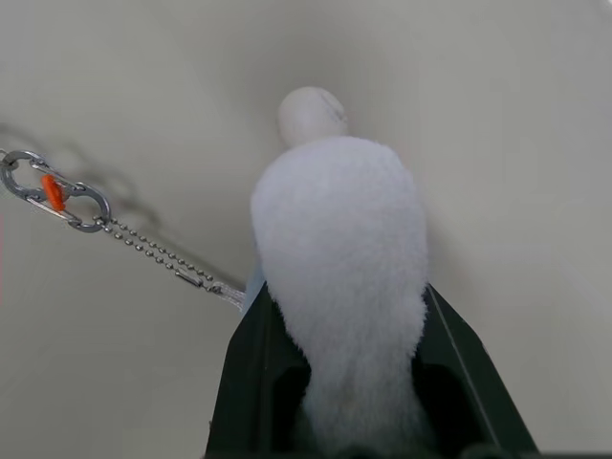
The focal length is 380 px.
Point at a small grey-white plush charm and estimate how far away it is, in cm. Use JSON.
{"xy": [338, 219], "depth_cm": 6.3}
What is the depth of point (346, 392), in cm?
6.2
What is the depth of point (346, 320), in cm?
6.4
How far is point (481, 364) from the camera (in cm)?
6.2
